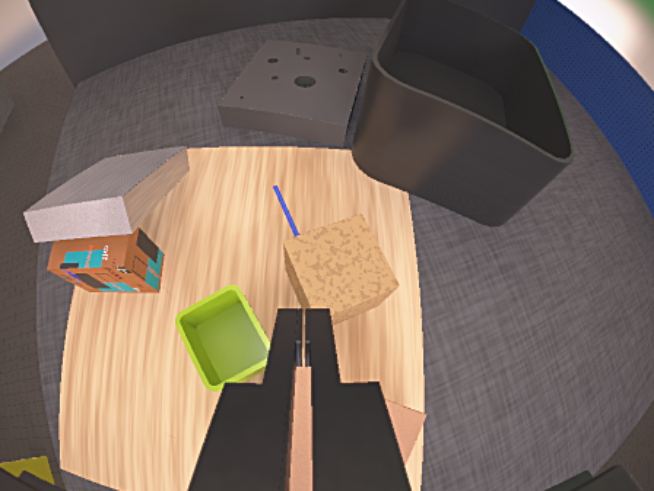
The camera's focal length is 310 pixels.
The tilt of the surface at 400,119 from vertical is 0 deg.
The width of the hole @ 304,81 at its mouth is 2.8 centimeters.
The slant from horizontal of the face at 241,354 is 0 deg.
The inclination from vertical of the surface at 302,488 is 90 deg.
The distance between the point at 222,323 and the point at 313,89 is 29.7 centimeters.
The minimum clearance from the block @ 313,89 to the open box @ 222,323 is 21.0 centimeters.
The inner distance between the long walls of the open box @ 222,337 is 5.3 centimeters.
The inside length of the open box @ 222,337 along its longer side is 6.2 centimeters.
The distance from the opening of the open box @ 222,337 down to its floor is 4.2 centimeters.
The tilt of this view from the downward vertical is 25 deg.
